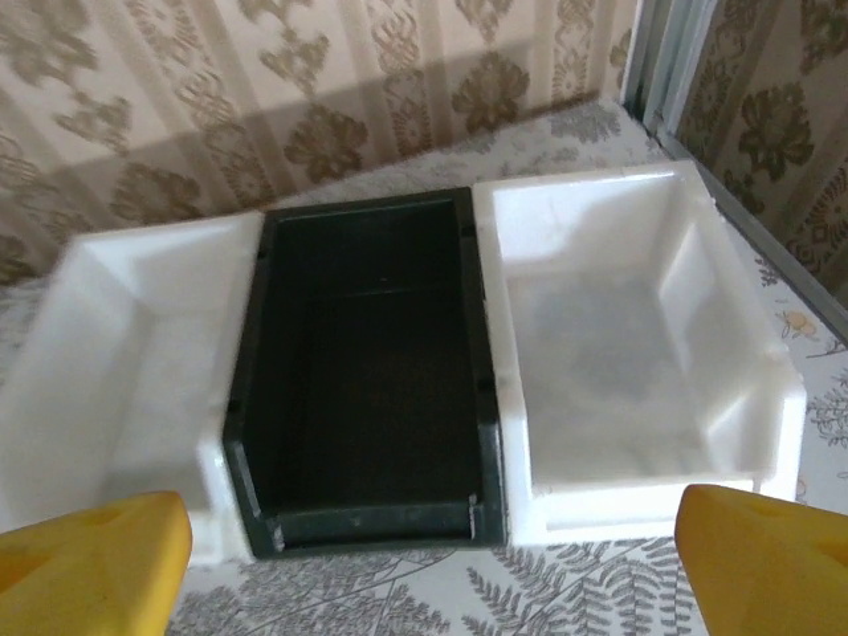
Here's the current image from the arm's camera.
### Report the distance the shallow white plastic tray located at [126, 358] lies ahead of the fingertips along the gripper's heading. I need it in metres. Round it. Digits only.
0.22

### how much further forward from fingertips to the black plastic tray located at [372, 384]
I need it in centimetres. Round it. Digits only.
20

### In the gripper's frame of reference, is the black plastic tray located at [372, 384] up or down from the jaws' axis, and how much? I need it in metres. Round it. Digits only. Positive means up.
-0.10

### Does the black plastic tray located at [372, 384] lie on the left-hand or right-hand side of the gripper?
left

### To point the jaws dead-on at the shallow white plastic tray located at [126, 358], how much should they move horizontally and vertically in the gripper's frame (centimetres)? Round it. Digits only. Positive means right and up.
(-19, -9)

